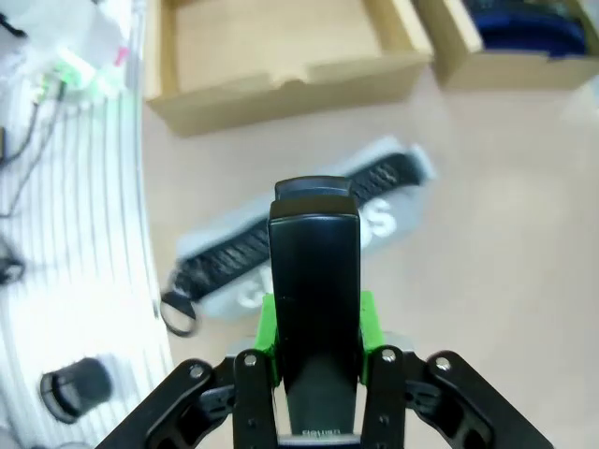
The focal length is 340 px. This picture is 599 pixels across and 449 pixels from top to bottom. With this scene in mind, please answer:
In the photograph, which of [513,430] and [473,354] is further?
[473,354]

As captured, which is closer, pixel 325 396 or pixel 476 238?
pixel 325 396

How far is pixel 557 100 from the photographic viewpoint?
32.2cm

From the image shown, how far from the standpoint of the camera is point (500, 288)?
0.310 metres

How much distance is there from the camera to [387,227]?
28.9cm

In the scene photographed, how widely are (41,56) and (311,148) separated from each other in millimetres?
480

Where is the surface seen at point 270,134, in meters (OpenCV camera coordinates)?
(-0.028, -0.096, 0.326)

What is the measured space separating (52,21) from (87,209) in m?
0.307

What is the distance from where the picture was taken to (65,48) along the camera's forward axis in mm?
390

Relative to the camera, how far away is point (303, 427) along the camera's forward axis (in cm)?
13.3

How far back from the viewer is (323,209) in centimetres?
11.0

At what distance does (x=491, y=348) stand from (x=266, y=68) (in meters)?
0.379

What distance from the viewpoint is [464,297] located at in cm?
31.0

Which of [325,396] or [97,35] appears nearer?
[325,396]

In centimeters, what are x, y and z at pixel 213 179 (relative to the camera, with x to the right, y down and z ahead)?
(-8.3, -5.2, 32.4)

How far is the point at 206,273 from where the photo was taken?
0.232 metres

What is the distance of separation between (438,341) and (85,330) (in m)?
0.503
